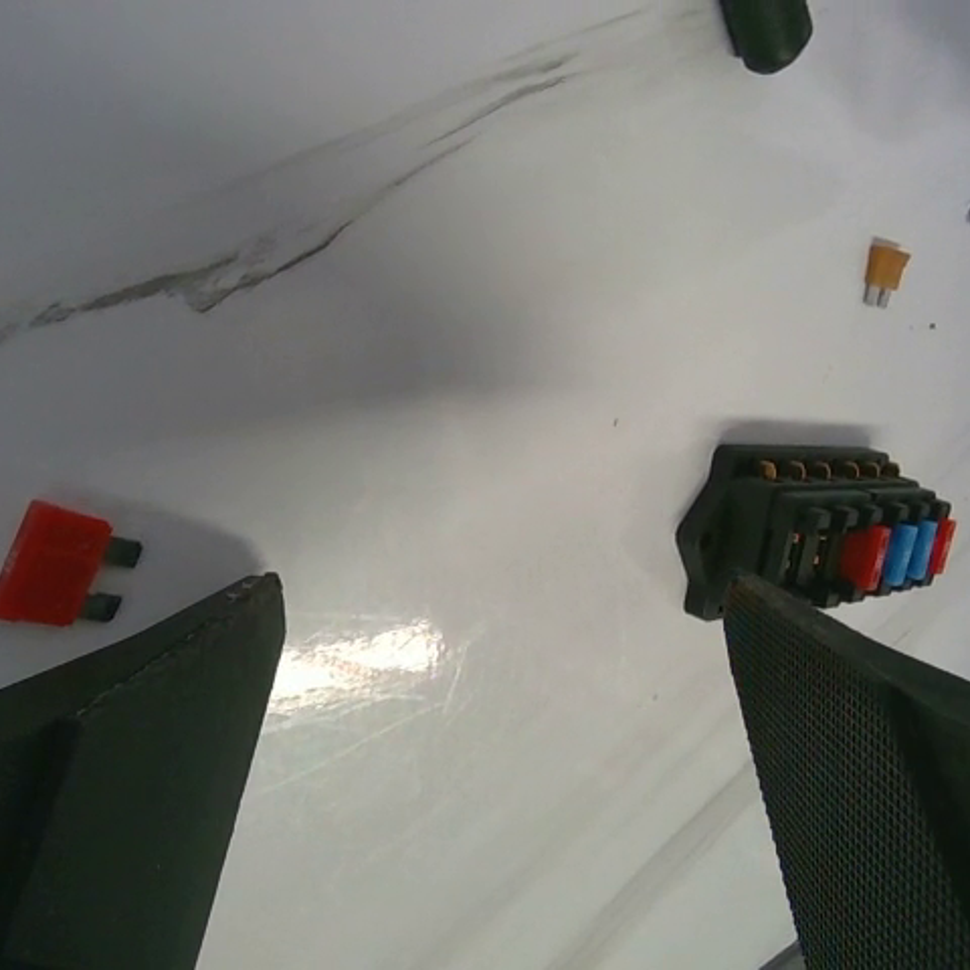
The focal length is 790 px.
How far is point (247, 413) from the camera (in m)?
0.143
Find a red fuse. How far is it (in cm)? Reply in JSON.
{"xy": [59, 550], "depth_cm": 12.7}
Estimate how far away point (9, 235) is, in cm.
11.4
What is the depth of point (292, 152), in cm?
13.6
